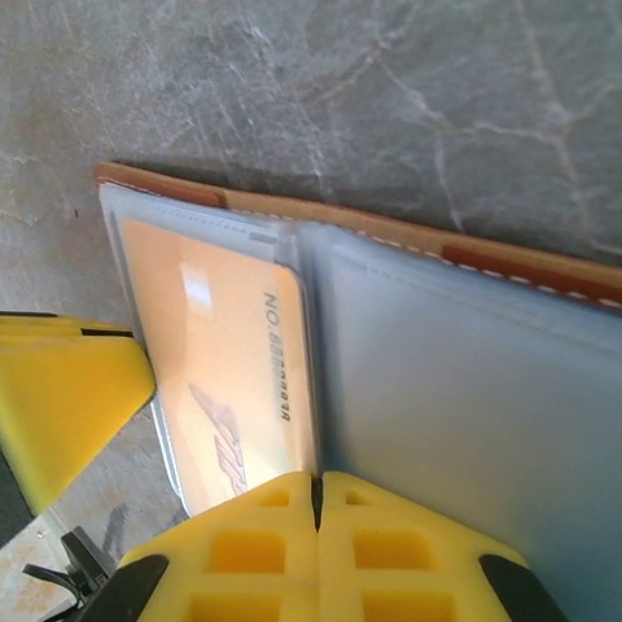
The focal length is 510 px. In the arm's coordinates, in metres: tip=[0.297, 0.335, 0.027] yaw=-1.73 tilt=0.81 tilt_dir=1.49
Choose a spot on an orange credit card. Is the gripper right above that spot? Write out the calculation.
Orange credit card: at (219, 310)
Spot straight below the gripper: (355, 472)
Gap right in the image ~ -0.027 m
Gap up in the image ~ 0.029 m
Image right, in the arm's axes = (cos(yaw), sin(yaw)) = (cos(-1.73), sin(-1.73)) = (-0.159, -0.987)
Image up, in the arm's axes = (-sin(yaw), cos(yaw)) = (0.987, -0.159)
Move = gap right * image right + gap up * image up = -0.027 * (-0.159, -0.987) + 0.029 * (0.987, -0.159) = (0.033, 0.022) m
Target = tip + move = (0.297, 0.335) + (0.033, 0.022) = (0.330, 0.357) m
Length of the move = sqrt(0.033**2 + 0.022**2) = 0.040 m
Lined up (within 0.02 m)? 0.040 >= 0.02, so no
